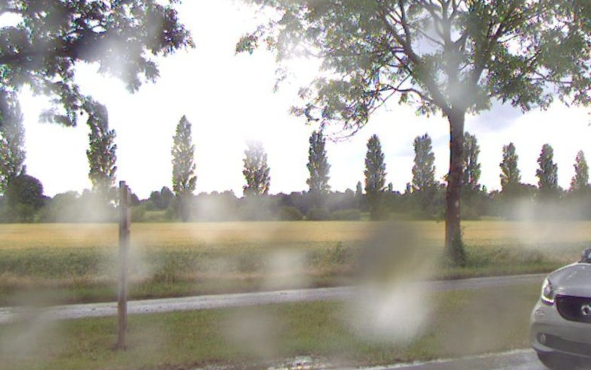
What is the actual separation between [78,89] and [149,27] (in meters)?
4.23

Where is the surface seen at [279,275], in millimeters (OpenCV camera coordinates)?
(-366, 1935, 16340)

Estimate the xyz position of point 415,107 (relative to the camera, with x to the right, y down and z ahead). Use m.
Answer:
(4.24, -2.65, 26.45)

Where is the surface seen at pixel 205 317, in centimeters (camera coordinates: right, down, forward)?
(-126, 177, 1028)

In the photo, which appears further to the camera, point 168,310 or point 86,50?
point 86,50

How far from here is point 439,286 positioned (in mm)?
14112

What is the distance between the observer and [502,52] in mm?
15124

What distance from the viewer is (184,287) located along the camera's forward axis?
14.8 metres

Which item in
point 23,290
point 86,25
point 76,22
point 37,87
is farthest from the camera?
point 37,87

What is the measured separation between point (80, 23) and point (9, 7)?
8.74ft

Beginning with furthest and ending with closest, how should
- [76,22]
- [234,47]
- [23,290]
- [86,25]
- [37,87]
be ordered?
[234,47] → [37,87] → [76,22] → [86,25] → [23,290]

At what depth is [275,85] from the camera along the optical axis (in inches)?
799

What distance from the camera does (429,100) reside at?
87.2 feet

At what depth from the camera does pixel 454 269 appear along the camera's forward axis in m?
19.3

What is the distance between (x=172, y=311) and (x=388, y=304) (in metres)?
3.46

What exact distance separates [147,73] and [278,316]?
6825 mm

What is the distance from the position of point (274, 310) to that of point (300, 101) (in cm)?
1388

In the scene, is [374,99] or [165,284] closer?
[165,284]

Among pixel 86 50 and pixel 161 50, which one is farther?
pixel 161 50

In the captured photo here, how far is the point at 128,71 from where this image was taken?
1522 cm

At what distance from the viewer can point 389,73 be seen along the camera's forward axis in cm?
2076

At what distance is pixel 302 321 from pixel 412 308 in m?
2.22

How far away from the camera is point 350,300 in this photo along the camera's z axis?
12.2 metres
